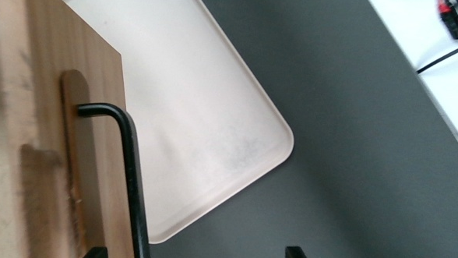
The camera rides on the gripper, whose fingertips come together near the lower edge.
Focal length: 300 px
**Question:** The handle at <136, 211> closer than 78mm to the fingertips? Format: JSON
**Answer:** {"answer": true}

